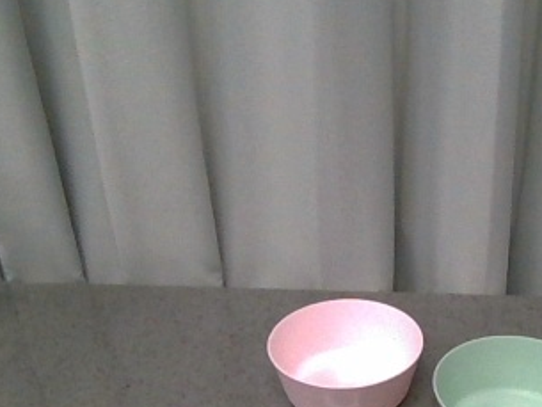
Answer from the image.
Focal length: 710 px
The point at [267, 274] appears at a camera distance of 72 cm.
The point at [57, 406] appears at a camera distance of 57 cm.
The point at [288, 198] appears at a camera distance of 68 cm.
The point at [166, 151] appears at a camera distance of 67 cm.
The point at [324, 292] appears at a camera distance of 70 cm.
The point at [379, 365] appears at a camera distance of 57 cm.
